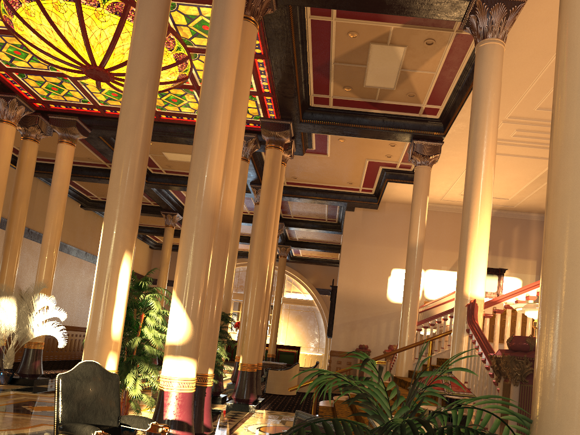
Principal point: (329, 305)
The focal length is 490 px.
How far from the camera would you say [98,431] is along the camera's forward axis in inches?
126

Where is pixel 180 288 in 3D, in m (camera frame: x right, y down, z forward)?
(-1.52, -0.17, 5.03)

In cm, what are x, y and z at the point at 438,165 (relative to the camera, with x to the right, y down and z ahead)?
(277, -360, 1271)

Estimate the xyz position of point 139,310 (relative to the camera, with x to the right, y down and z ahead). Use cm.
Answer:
(-221, 6, 577)

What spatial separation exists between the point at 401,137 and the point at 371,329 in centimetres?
693

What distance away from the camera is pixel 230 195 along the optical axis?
19.8 ft

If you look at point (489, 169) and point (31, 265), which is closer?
point (489, 169)

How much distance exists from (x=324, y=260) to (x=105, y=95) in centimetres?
1691

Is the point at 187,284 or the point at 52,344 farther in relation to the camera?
the point at 52,344

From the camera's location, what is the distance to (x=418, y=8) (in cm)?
648

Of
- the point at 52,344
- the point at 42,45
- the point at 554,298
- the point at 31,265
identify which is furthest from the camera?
the point at 52,344

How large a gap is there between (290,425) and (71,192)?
45.9ft

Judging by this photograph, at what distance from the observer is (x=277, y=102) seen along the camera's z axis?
9.43m

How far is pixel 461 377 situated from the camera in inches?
229

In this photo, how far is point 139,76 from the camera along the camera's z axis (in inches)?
205

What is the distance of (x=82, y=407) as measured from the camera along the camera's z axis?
3466 mm

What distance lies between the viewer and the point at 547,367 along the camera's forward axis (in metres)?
1.69

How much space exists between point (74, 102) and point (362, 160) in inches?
264

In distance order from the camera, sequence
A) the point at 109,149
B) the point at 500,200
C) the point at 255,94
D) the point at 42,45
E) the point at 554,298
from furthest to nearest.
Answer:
the point at 500,200 → the point at 109,149 → the point at 255,94 → the point at 42,45 → the point at 554,298

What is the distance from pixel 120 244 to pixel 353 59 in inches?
211

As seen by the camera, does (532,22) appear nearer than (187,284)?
No

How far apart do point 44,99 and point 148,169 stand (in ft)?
13.1

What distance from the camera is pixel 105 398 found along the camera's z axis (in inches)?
144
